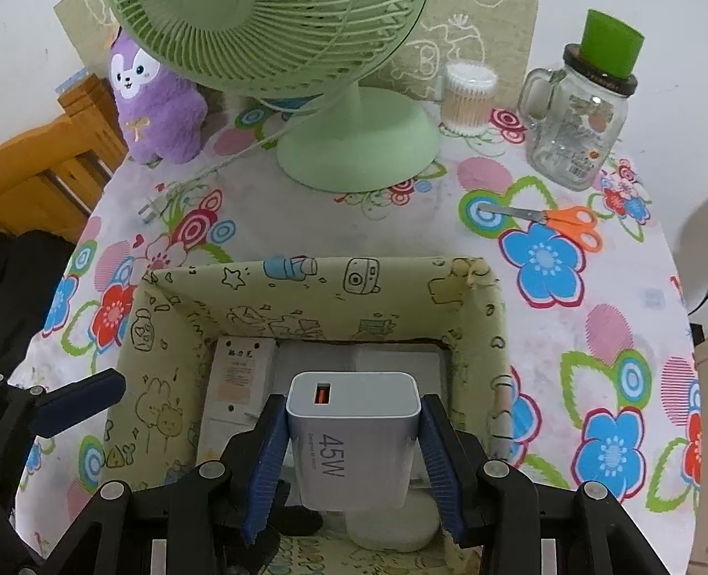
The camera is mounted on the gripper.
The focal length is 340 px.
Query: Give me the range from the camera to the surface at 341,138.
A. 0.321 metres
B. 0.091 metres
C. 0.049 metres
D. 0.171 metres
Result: A.
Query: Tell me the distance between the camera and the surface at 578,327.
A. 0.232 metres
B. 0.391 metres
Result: A.
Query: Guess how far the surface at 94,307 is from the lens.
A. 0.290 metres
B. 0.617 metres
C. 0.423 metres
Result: A.
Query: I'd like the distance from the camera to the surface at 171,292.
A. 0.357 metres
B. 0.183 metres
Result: B.
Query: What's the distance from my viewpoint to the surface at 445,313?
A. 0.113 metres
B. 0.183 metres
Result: B.
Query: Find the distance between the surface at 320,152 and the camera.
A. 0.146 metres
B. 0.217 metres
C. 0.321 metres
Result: C.
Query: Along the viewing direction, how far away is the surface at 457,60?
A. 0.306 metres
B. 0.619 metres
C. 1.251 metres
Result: A.
